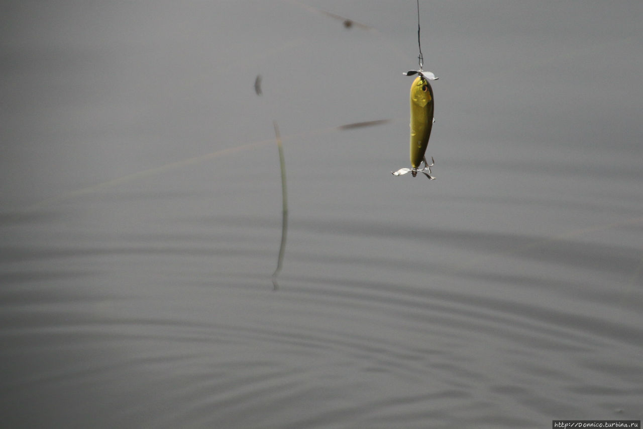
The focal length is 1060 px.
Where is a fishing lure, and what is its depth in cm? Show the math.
Location: (420, 123)
Opposite edges: (417, 174), (420, 68)
Span in the image = √((420 − 417)² + (174 − 68)²) = 106 px
Real span ≈ 9.2 cm
Distance from the camera = focal length × real span ÷ span in the image = 1060 × 9.2 ÷ 106 = 92.0 cm
